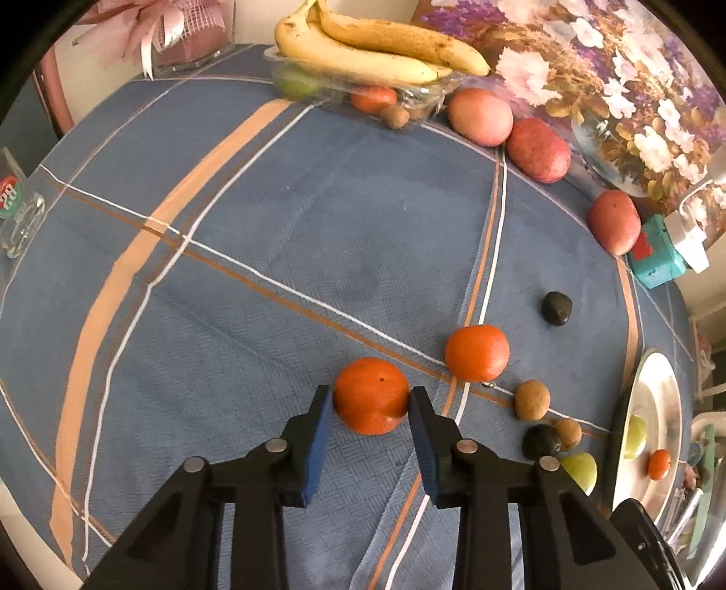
So how far away from us is the dimpled tangerine seen at (372, 395) in this picture? Round it.
12 cm
So how far away from us is the spot at pixel (372, 288) in this picture? Round it.
16 cm
So how far away from us is the spot at pixel (467, 272) in this picture? Round it.
18 cm
So how far away from us is the spot at pixel (482, 299) in this picture? Round it.
18 cm
So how far away from us is the spot at pixel (456, 366) in this picture? Round it.
14 cm
So how far away from us is the spot at pixel (512, 472) in this picture? Round it.
7 cm
